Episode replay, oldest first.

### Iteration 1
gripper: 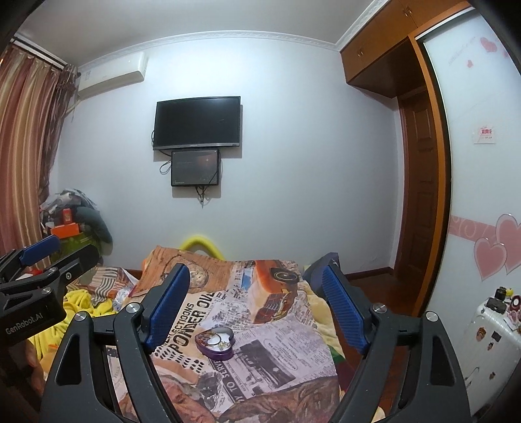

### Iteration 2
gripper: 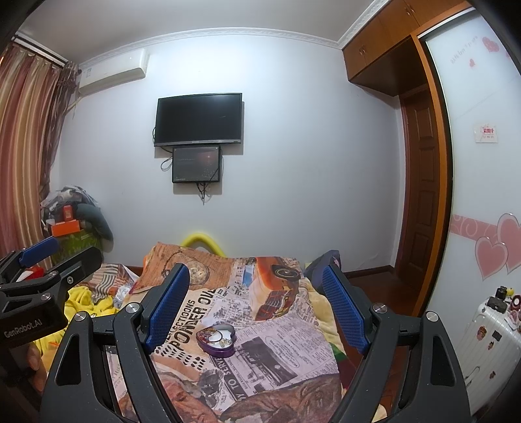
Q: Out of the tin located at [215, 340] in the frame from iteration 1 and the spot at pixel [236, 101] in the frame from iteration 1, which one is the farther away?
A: spot at pixel [236, 101] in the frame from iteration 1
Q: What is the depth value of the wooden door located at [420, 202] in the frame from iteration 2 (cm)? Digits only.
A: 146
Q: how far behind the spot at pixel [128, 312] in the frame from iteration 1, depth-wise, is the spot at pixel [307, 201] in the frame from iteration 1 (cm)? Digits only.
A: 163
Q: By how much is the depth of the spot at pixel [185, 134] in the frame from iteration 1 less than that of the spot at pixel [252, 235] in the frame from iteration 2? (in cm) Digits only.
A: 26
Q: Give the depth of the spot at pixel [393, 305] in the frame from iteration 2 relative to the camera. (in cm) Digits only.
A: 131
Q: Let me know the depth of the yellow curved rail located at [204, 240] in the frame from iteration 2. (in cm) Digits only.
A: 163
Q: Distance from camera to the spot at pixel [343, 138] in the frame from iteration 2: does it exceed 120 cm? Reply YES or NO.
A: YES
